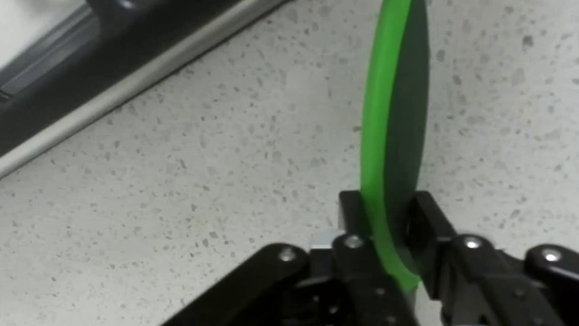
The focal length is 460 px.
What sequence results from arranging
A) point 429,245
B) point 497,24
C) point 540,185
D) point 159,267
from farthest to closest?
point 159,267 → point 540,185 → point 497,24 → point 429,245

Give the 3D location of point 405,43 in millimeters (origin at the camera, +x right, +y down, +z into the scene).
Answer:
(35, -35, 138)

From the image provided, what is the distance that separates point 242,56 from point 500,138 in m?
0.101

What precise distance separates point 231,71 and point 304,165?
48mm

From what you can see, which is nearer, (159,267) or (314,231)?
(314,231)

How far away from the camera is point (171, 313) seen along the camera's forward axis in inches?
3.65

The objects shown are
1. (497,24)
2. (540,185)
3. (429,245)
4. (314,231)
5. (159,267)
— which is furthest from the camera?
(159,267)

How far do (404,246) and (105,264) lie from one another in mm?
163

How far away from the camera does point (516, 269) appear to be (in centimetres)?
11.3

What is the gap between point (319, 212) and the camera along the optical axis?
201 millimetres

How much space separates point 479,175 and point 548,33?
2.17 inches

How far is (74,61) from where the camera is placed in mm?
145

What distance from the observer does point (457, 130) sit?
0.565ft

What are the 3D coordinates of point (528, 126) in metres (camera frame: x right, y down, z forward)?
(0.085, -0.013, 0.166)

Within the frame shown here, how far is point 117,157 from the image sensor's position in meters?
0.211

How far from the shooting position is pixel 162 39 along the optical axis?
0.467 ft

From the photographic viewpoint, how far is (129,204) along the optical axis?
0.726ft

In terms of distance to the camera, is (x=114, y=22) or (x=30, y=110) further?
(x=30, y=110)

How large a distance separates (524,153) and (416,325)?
0.372 feet

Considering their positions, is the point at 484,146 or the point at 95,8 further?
the point at 484,146

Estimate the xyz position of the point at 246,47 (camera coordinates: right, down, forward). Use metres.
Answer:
(-0.016, -0.044, 0.176)

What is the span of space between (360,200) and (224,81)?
0.077m

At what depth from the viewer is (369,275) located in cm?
9.8
